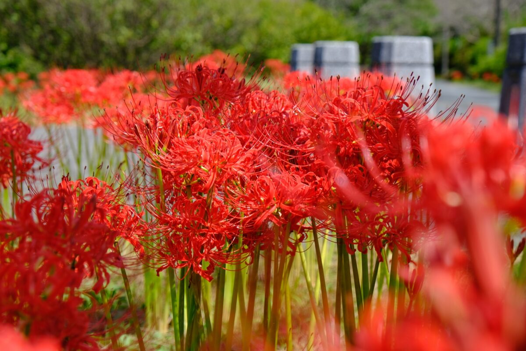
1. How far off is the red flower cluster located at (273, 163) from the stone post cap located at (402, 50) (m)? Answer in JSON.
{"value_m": 2.6}
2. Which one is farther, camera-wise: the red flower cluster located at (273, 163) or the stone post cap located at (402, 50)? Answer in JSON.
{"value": "stone post cap"}
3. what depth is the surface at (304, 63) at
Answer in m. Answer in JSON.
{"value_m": 5.5}
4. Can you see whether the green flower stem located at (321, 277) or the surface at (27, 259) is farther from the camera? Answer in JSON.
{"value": "green flower stem located at (321, 277)"}
